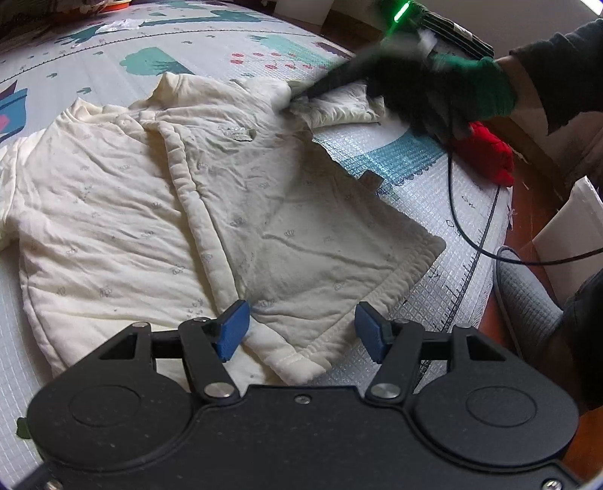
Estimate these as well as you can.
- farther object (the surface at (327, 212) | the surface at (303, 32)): The surface at (303, 32).
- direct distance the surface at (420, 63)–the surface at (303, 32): 852 millimeters.
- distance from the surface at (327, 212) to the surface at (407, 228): 75 millimeters.
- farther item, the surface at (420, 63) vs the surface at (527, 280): The surface at (527, 280).
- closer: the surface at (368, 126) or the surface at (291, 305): The surface at (291, 305).
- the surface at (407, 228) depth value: 236 millimeters.
